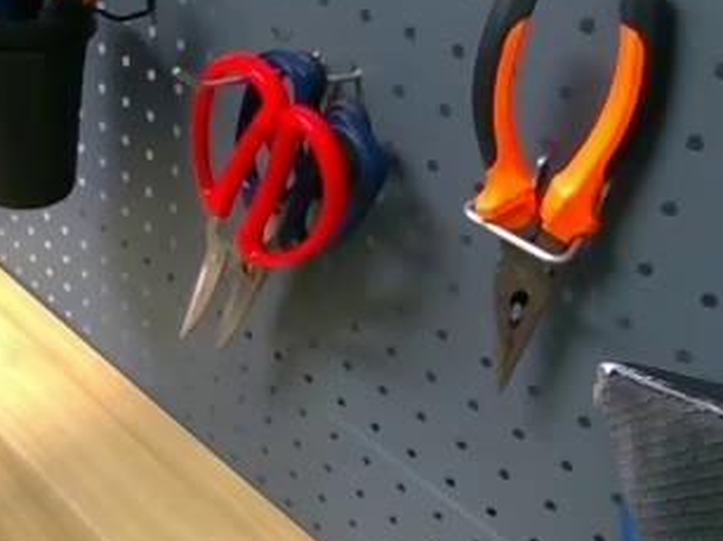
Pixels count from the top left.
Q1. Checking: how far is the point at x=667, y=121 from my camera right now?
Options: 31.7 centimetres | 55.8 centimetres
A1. 31.7 centimetres

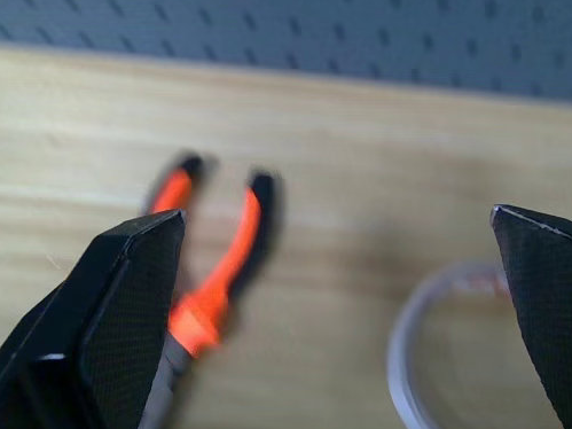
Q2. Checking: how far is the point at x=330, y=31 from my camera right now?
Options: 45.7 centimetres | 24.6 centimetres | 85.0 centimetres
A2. 24.6 centimetres

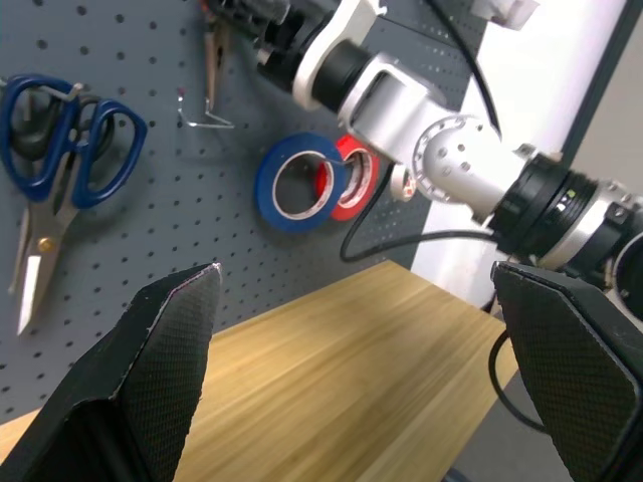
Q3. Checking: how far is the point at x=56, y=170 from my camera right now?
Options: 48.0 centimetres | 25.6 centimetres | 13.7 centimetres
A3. 25.6 centimetres

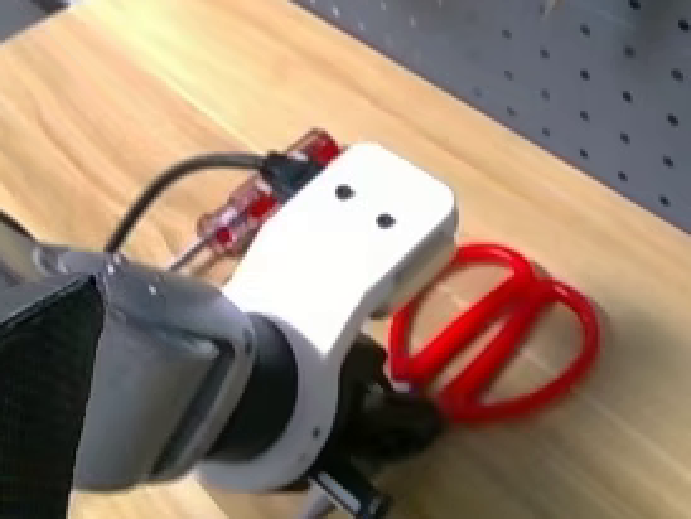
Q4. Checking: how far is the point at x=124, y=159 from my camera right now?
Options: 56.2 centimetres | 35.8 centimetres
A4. 56.2 centimetres

